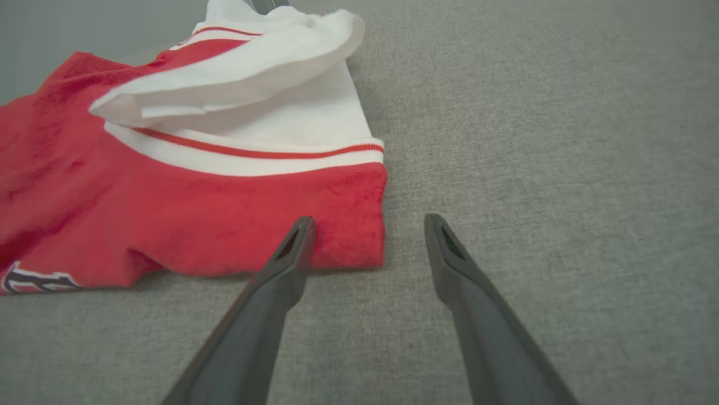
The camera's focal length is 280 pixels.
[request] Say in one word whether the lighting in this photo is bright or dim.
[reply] Dim
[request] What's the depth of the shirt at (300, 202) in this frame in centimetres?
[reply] 11.8 centimeters
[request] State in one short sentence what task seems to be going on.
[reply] The gripper seems to be handling or folding a piece of clothing.
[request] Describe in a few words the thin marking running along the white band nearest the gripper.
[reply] A thin red stripe
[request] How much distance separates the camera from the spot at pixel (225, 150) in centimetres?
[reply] 13.5 centimeters
